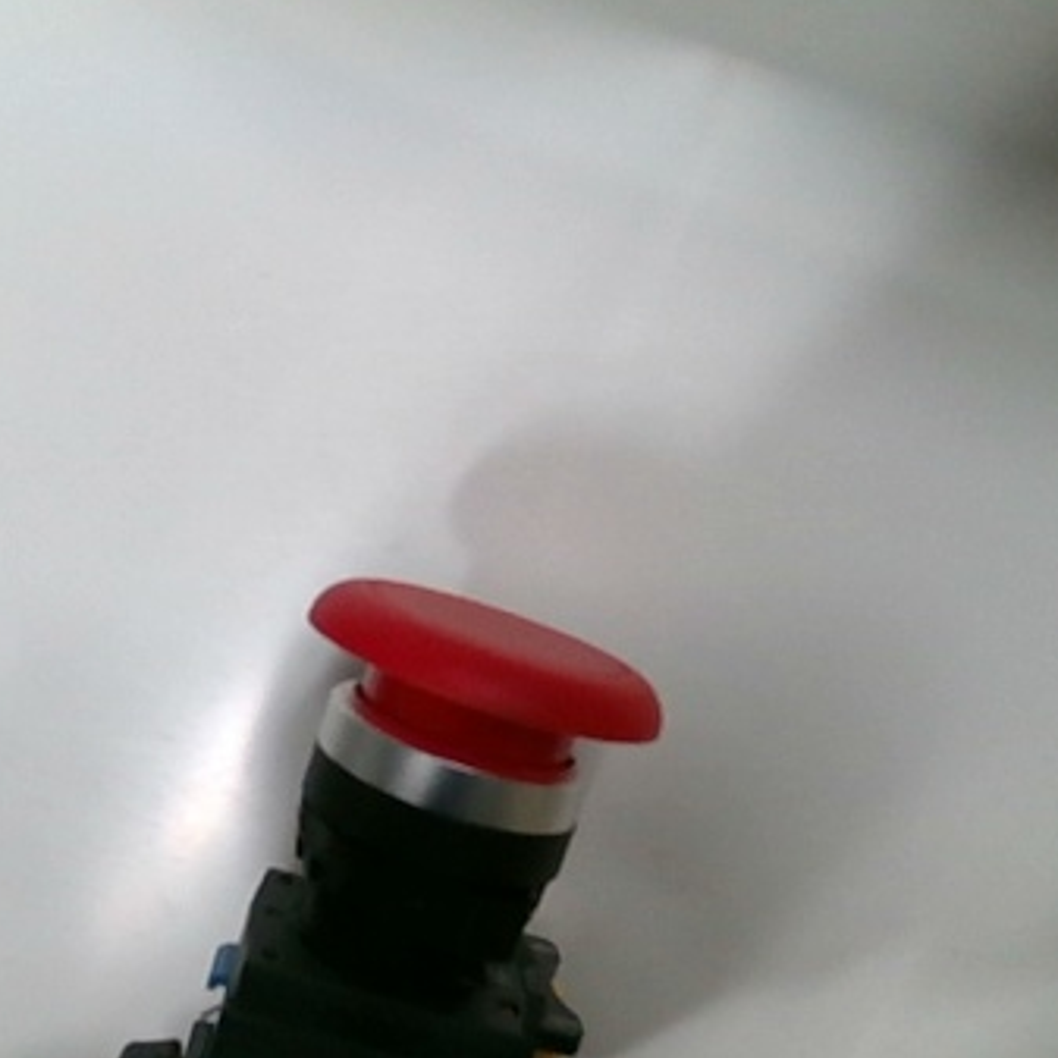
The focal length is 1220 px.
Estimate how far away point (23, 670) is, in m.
0.178
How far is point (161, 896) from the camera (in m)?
0.184
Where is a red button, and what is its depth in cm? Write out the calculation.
Location: (485, 670)
Endpoints: (323, 633), (645, 740)
Apparent span = √((645 - 323)² + (740 - 633)²) = 339 px
Real span ≈ 3.5 cm
Distance from the camera = focal length · real span / apparent span = 1220 · 3.5 / 339 = 12.6 cm
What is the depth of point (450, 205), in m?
0.153
